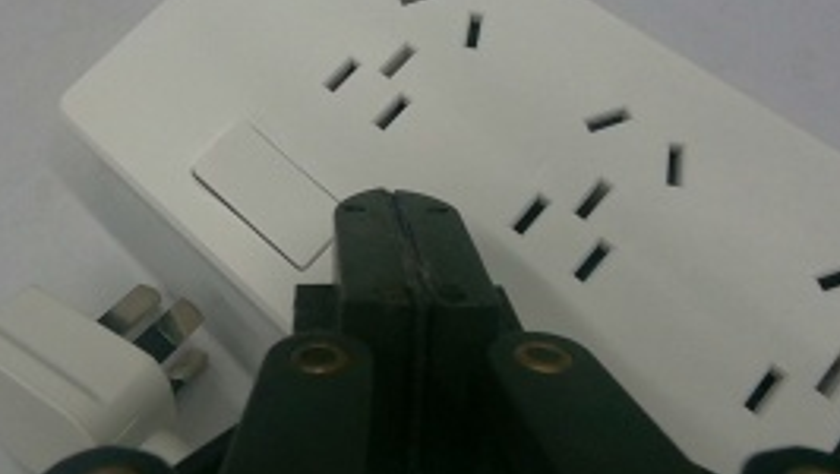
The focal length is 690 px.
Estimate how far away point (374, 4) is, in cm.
13.7
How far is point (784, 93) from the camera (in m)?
0.147
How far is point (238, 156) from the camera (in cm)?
12.9
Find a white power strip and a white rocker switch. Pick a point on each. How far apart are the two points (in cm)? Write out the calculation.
White power strip: pixel (642, 162), depth ≈ 11.9 cm
White rocker switch: pixel (273, 191), depth ≈ 12.5 cm
Gap in the image plane ≈ 6.5 cm
Depth gap = 12.5 − 11.9 = 0.6 cm
Straight-line distance = √(gap in the image plane² + depth gap²) = √(6.5² + 0.6²) = 6.5 cm
